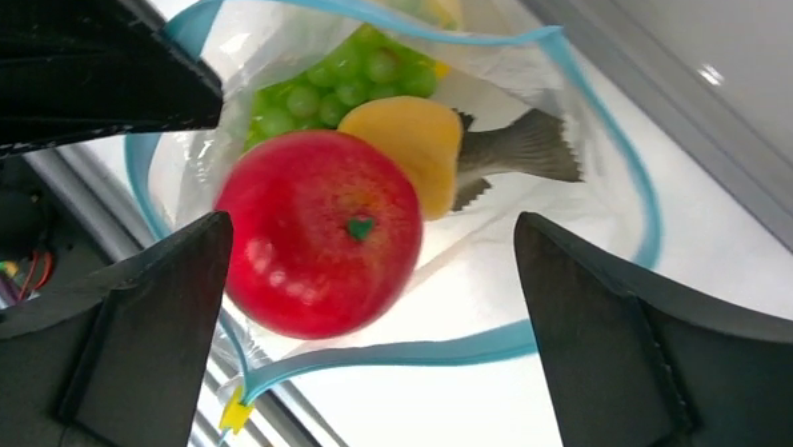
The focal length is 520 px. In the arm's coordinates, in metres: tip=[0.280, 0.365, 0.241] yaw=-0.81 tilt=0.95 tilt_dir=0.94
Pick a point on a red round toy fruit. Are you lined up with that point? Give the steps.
Red round toy fruit: at (319, 250)
Going straight down, the gripper lands at: (392, 218)
Error right in the picture ≈ -0.021 m
Error up in the picture ≈ -0.009 m
Picture right, in the arm's axes = (cos(yaw), sin(yaw)) = (cos(-0.81), sin(-0.81)) = (0.689, -0.724)
Picture up, in the arm's axes = (-sin(yaw), cos(yaw)) = (0.724, 0.689)
Move = error right × picture right + error up × picture up = -0.021 × (0.689, -0.724) + (-0.009) × (0.724, 0.689) = (-0.021, 0.009) m
Target = tip + move = (0.280, 0.365) + (-0.021, 0.009) = (0.259, 0.374) m
Length of the move = √((-0.021)² + 0.009²) = 0.023 m
Lined up (within 0.02 m)? 0.023 ≥ 0.02, so no
